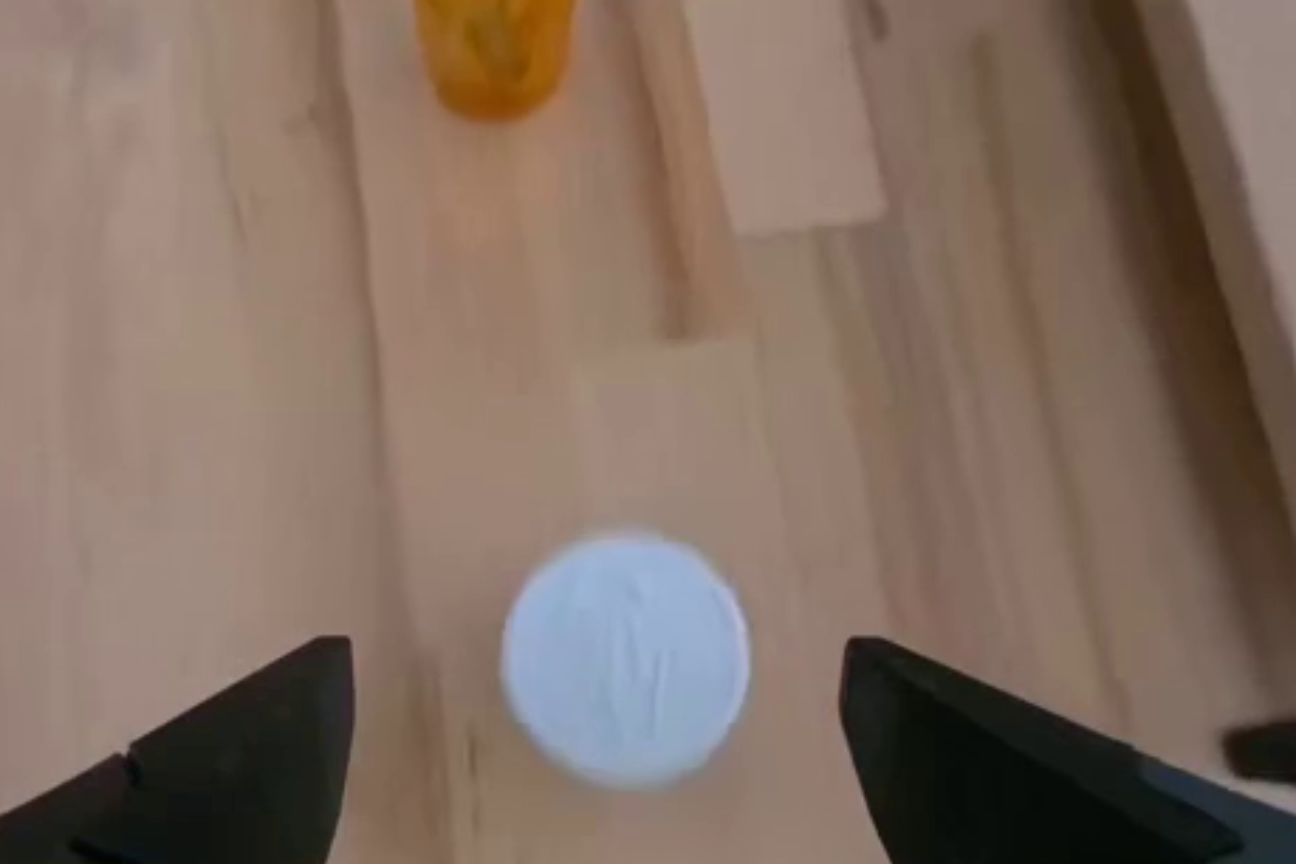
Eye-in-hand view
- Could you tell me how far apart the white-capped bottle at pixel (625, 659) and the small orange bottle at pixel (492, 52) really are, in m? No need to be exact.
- 0.15 meters
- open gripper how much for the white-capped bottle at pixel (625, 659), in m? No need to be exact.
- 0.04 meters
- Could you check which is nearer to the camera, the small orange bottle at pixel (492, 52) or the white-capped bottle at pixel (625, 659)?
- The white-capped bottle
